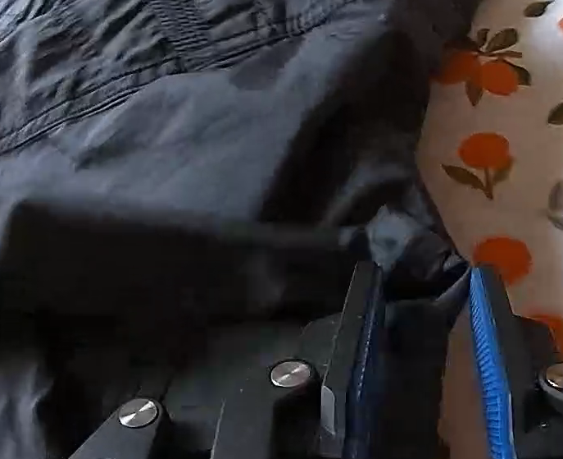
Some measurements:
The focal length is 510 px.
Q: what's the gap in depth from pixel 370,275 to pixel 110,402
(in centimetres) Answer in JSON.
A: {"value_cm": 3.2}
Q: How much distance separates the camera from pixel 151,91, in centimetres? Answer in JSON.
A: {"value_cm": 17.5}
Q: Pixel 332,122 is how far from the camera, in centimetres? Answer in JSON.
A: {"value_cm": 15.6}
